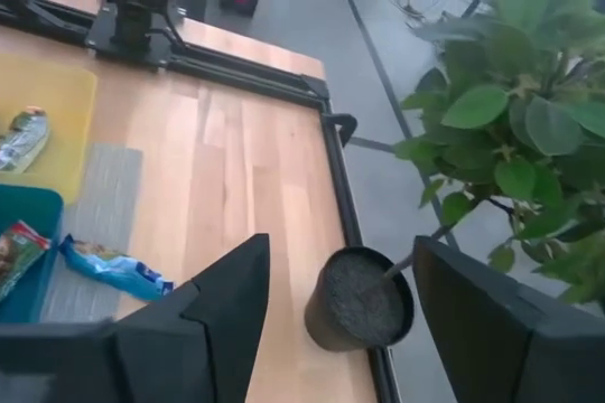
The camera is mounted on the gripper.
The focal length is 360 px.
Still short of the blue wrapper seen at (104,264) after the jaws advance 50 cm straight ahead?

No.

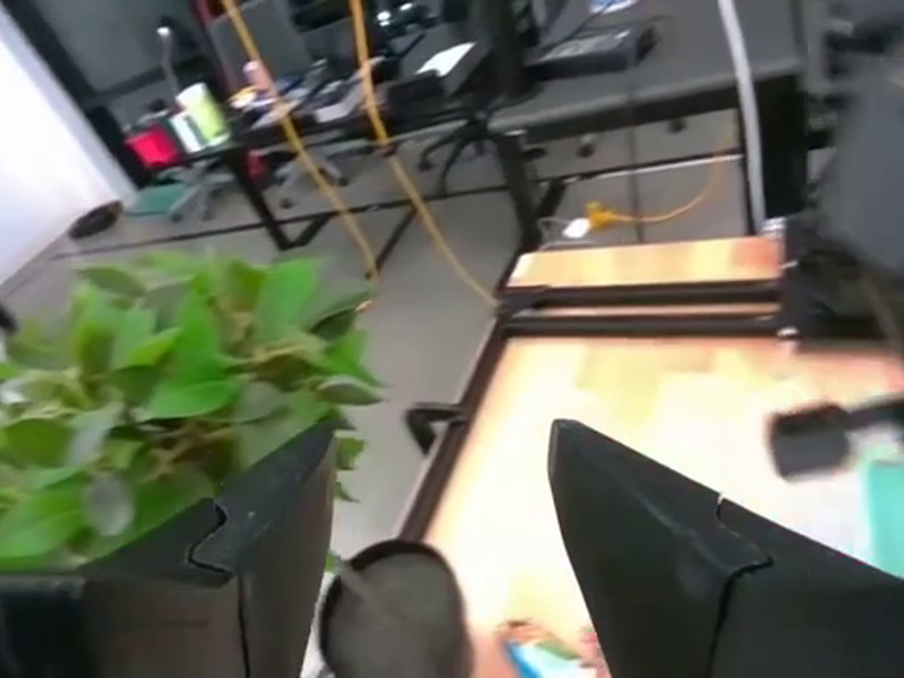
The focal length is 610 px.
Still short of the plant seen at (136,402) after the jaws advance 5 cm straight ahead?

Yes.

